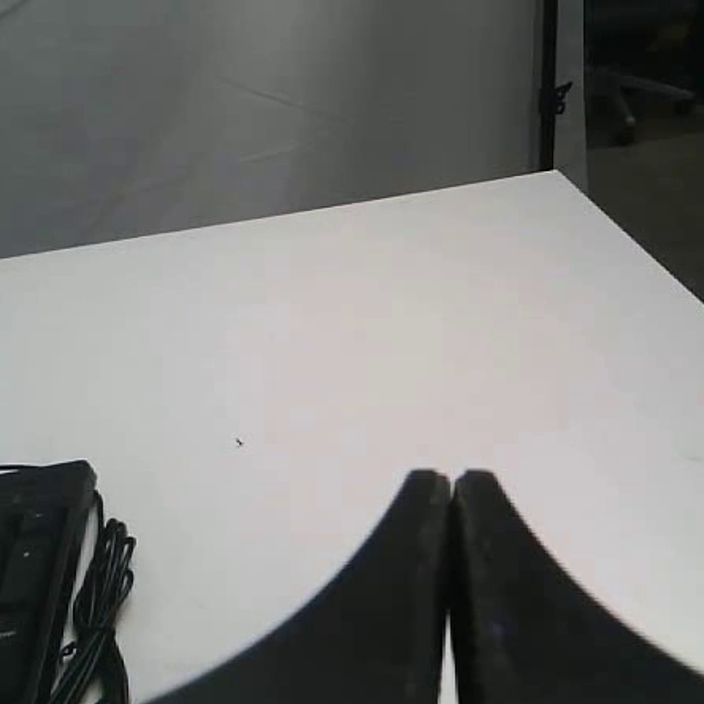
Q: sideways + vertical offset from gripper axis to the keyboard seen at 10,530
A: left 0.172 m; down 0.105 m
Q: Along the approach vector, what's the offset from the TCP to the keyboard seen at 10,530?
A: 0.172 m
